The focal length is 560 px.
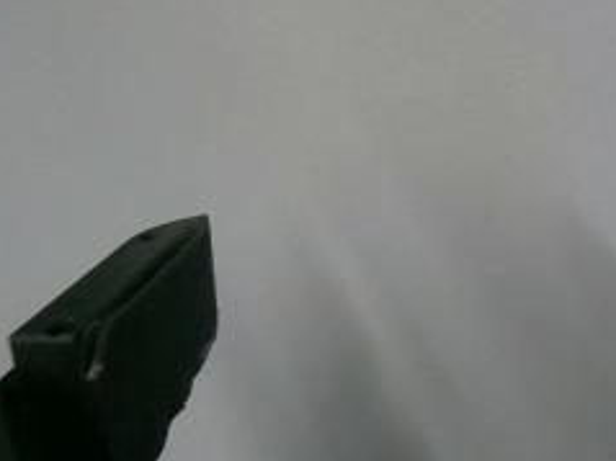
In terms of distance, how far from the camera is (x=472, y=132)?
0.641ft

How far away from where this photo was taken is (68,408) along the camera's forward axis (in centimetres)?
6.8

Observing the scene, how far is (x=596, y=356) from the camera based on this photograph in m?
0.15

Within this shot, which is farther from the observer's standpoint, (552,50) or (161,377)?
(552,50)

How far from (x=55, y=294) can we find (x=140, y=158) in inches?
2.14

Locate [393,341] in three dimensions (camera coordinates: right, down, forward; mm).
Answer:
(25, 32, 163)

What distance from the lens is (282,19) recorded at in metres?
0.24

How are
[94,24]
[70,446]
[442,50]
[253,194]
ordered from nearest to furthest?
[70,446] < [253,194] < [442,50] < [94,24]

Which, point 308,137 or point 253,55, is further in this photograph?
point 253,55

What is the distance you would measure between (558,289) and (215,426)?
0.11m

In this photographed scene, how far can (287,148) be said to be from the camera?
0.20 meters

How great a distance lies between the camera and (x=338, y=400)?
6.20 inches

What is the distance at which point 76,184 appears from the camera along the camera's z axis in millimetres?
208

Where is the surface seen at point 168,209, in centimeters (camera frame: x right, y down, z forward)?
(-4.6, -0.7, 19.7)

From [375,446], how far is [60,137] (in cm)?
15.8

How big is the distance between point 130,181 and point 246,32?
80mm

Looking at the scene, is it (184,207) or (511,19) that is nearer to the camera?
(184,207)

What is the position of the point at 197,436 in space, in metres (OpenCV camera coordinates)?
(-0.029, 0.056, 0.159)

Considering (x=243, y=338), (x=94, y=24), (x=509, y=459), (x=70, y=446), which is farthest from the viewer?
(x=94, y=24)

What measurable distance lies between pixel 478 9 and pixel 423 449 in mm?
175

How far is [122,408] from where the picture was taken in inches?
2.83

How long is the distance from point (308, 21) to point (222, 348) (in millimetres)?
140

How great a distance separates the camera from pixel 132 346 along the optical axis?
73 mm
